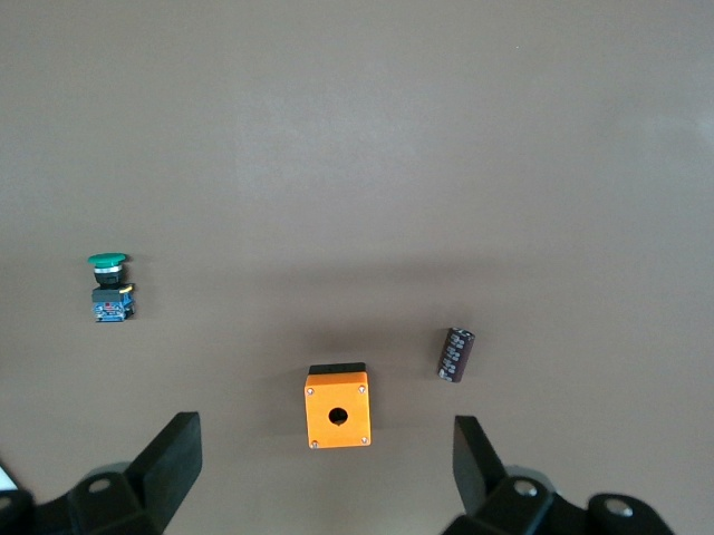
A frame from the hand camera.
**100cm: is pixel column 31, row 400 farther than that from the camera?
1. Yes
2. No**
2.

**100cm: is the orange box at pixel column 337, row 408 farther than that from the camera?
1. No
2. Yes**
1.

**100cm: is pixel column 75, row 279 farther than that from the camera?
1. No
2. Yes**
1.

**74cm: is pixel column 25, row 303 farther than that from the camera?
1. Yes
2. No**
2.

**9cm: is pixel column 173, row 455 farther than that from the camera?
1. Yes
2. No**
1.

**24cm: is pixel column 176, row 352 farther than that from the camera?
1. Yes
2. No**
1.

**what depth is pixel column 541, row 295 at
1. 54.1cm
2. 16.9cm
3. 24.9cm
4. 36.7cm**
1.

